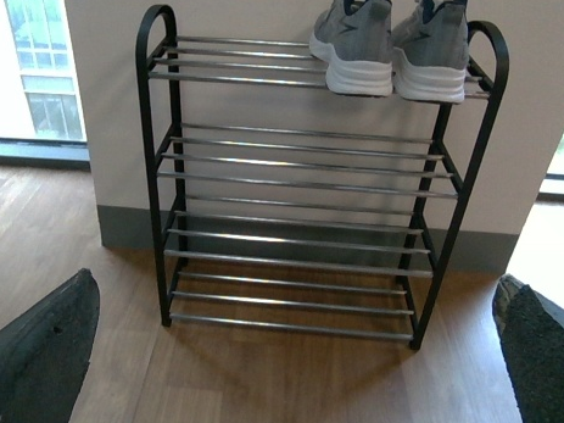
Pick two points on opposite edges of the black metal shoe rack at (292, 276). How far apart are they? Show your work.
True size ≈ 45.6 cm
Edge pixels: (146, 169), (472, 186)
Apparent size = √((472 − 146)² + (186 − 169)²) = 326 px
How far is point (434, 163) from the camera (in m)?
0.883
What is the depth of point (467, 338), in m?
0.875
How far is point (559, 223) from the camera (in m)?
1.152
